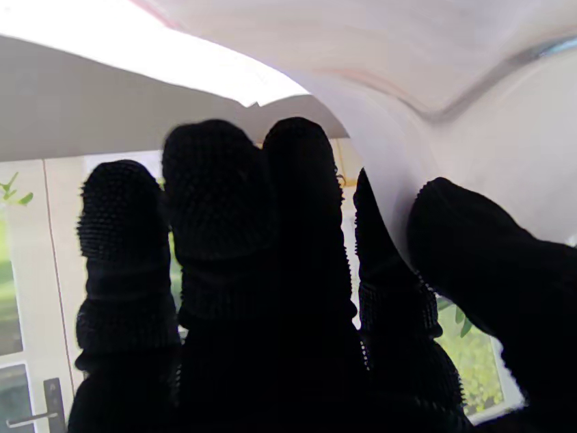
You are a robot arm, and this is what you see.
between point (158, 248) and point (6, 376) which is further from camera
Point (6, 376)
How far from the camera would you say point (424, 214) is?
Approx. 8.6 centimetres
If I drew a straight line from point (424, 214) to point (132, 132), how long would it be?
Approx. 31.2 centimetres
